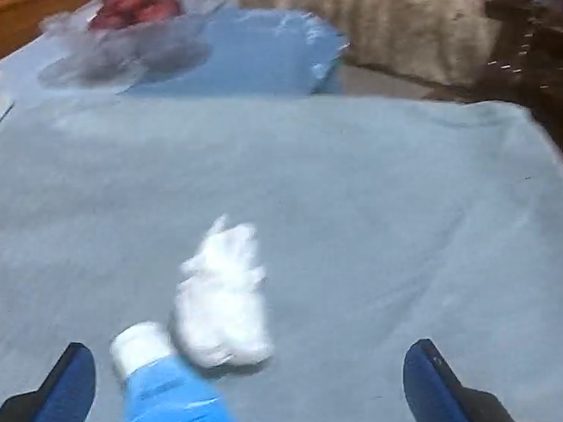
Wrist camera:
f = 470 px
the white tissue @ (221, 307) width (real): 0.04 m.
